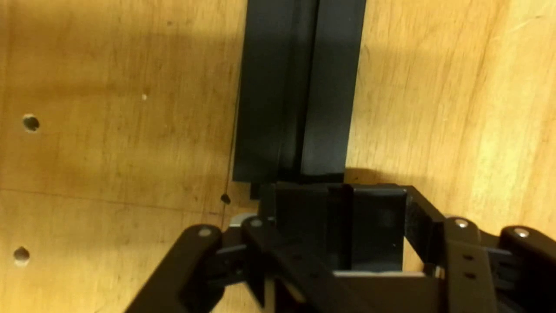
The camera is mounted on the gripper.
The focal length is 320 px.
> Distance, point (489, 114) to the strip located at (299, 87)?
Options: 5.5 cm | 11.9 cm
11.9 cm
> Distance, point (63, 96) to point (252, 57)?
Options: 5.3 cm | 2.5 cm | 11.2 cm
11.2 cm
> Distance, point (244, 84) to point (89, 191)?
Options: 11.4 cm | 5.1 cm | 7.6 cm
11.4 cm
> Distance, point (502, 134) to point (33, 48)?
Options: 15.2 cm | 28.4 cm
28.4 cm
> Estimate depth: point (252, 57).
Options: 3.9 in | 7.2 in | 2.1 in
7.2 in
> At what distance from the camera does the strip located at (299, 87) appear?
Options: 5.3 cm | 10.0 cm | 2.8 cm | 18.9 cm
18.9 cm
